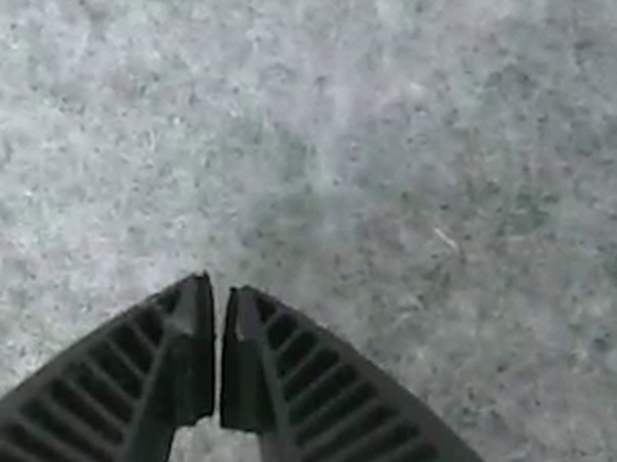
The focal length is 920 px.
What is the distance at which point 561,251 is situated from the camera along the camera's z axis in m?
0.14

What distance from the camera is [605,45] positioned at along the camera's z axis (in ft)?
0.48

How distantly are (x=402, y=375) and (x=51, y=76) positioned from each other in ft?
0.25

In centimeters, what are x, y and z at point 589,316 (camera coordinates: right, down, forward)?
(4.3, 1.3, 14.3)

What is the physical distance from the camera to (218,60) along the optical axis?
5.92 inches

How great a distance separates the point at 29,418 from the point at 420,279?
6.6cm

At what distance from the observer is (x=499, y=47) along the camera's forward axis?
14.7 centimetres

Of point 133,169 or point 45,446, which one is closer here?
point 45,446

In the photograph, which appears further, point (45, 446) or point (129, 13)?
point (129, 13)

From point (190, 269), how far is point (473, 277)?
4.5cm

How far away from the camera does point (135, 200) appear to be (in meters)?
0.15

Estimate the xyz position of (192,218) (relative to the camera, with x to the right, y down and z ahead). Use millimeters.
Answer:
(-19, -2, 149)

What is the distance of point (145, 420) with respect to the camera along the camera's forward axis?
10.3 cm

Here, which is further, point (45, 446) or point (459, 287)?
point (459, 287)

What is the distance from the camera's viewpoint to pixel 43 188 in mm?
151

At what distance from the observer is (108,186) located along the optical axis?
150mm

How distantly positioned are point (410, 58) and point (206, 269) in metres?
0.05

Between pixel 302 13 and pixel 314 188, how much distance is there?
0.097 ft

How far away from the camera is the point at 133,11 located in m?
0.15

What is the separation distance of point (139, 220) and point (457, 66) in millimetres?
57

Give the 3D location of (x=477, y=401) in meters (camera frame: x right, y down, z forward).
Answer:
(0.026, 0.026, 0.142)
